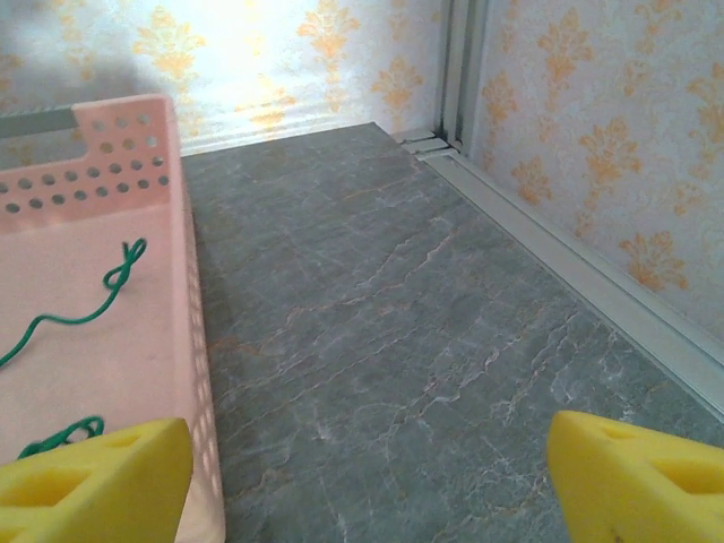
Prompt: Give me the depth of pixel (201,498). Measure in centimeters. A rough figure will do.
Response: 14

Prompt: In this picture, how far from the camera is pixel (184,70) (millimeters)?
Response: 390

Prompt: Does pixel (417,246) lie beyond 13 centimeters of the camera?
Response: Yes

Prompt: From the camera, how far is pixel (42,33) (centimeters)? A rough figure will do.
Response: 34

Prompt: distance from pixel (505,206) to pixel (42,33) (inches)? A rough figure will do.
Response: 16

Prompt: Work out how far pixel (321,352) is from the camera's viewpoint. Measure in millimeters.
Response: 235

